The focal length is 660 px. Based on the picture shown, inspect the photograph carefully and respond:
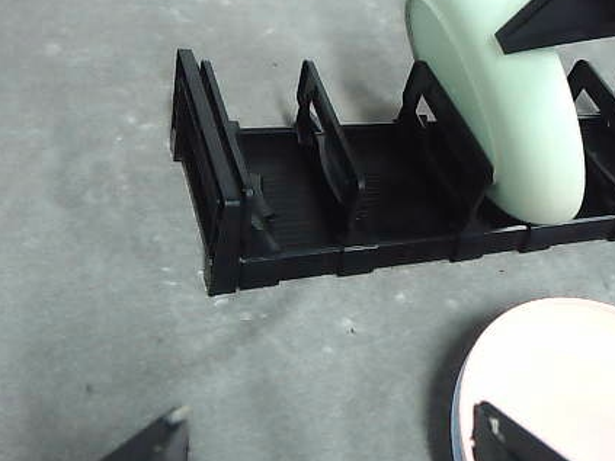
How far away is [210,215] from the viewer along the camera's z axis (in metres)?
0.37

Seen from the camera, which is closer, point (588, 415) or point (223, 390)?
point (223, 390)

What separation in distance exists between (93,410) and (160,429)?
232mm

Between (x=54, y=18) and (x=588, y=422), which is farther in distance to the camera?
(x=54, y=18)

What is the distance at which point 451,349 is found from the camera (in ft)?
1.28

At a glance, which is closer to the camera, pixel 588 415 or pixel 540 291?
pixel 588 415

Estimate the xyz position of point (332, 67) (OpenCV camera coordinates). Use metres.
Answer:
(0.020, -0.131, 0.538)

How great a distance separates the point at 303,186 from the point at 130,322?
146 mm

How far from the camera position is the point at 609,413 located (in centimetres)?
38.1

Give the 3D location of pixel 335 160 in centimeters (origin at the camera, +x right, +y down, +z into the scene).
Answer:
(1.7, -4.2, 39.7)

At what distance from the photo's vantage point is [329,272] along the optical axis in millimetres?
404

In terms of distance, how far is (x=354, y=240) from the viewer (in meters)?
0.40

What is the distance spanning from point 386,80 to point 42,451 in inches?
14.83

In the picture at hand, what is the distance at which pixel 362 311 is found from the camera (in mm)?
393

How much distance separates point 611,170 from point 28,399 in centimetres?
41.8

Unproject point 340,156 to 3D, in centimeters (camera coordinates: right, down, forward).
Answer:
(1.9, -4.2, 37.3)

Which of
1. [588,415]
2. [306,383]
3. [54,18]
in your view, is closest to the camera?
[306,383]

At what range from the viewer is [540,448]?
98mm

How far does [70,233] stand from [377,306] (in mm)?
183

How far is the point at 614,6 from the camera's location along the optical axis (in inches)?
11.12

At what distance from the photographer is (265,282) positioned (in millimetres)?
387

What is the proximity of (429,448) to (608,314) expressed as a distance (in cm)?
14.3

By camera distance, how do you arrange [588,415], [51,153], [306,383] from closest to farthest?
[306,383] → [588,415] → [51,153]
